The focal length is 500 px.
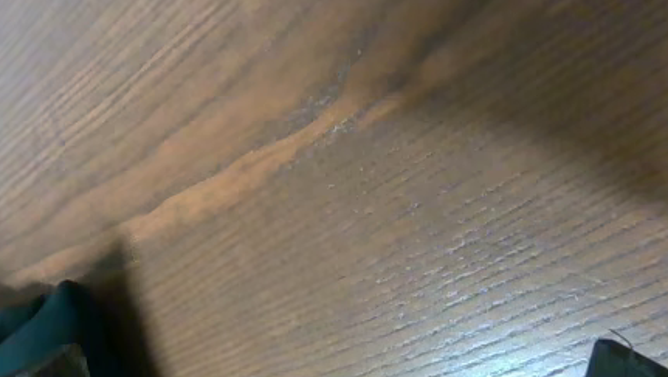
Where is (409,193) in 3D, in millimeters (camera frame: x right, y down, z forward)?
(28, 2, 188)

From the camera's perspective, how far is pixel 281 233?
0.215 meters

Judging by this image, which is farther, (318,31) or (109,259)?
(109,259)

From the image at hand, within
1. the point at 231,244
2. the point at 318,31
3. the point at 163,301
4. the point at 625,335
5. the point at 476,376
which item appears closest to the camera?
the point at 625,335

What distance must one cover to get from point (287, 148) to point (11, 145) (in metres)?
0.205

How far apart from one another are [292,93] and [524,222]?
4.16 inches

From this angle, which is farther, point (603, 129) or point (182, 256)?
point (182, 256)

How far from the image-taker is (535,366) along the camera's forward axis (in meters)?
0.167

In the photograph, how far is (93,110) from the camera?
0.273 meters

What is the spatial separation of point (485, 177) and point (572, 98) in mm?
37

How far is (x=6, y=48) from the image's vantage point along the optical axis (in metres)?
0.312

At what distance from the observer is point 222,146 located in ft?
0.756

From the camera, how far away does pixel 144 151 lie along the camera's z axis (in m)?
0.254

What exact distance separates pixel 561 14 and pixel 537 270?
84mm

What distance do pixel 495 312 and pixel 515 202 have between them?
39mm

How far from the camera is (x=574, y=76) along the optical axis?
162 mm

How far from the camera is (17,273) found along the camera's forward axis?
30.8 centimetres

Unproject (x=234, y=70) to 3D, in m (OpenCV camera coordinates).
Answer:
(-0.044, -0.053, 0.227)

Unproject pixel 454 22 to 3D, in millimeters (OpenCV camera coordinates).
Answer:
(43, -59, 180)

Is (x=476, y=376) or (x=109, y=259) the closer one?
(x=476, y=376)

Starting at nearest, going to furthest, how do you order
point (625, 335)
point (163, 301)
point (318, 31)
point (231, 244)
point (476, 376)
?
point (625, 335)
point (476, 376)
point (318, 31)
point (231, 244)
point (163, 301)

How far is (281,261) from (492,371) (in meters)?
0.094

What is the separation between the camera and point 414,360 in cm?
18.7
